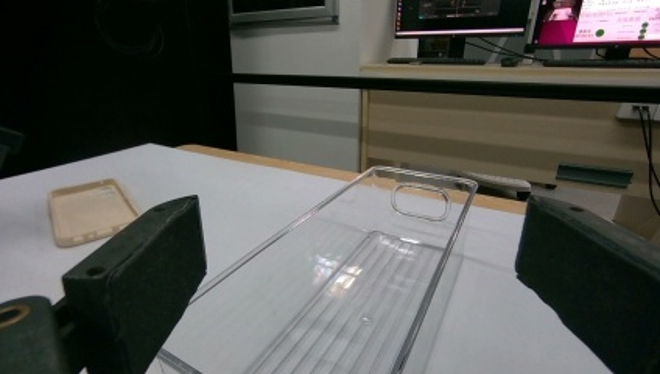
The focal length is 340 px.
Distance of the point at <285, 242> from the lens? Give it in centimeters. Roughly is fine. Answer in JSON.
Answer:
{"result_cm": 22}
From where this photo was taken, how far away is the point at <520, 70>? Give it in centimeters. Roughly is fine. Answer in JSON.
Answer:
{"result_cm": 121}
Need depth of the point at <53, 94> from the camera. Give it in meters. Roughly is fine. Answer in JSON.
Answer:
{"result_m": 1.24}
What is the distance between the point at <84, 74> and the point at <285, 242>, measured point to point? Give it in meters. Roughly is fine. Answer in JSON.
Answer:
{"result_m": 1.50}
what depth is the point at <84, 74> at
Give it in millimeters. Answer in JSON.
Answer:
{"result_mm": 1304}
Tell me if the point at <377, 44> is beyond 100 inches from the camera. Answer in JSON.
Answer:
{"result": false}
